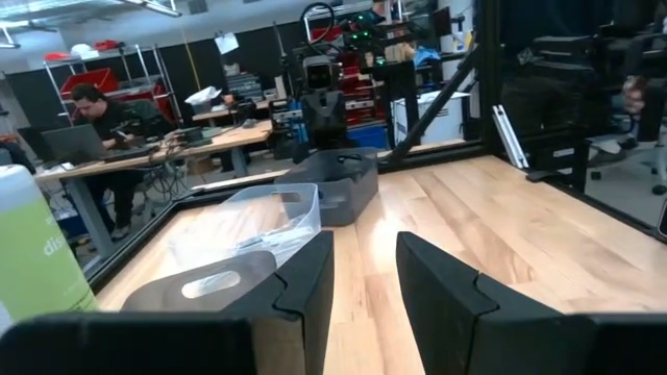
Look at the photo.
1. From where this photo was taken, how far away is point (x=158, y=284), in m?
Somewhere near 0.326m.
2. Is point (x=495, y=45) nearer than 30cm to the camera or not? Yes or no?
No.
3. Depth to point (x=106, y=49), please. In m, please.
About 4.313m.
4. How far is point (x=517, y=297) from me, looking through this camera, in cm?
Roughly 6.3cm.
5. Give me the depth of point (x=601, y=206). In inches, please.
Looks like 18.2in.
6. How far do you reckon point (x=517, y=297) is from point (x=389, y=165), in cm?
About 70.5cm apart.
